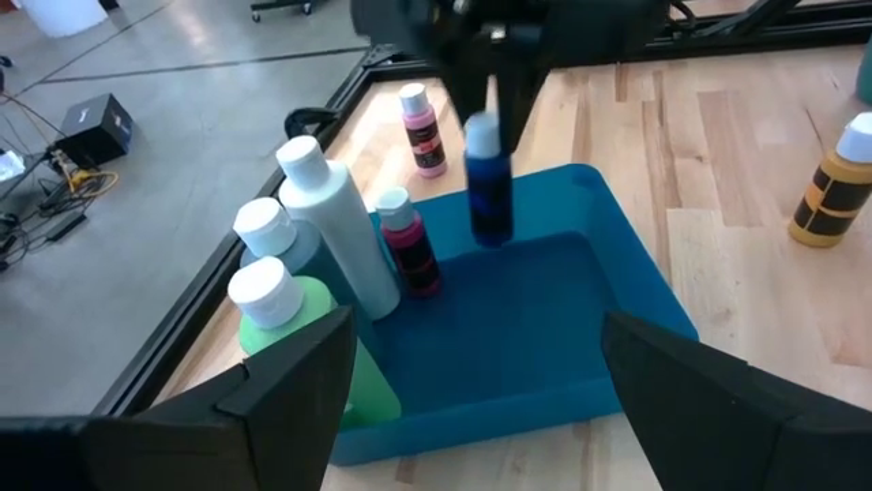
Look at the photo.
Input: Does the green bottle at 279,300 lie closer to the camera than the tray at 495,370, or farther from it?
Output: closer
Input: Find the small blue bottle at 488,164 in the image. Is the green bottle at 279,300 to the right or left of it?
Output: left
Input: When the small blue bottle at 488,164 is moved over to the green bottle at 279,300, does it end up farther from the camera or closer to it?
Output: closer
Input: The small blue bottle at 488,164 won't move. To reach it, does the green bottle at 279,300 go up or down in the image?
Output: up
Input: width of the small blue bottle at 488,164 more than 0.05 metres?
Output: no
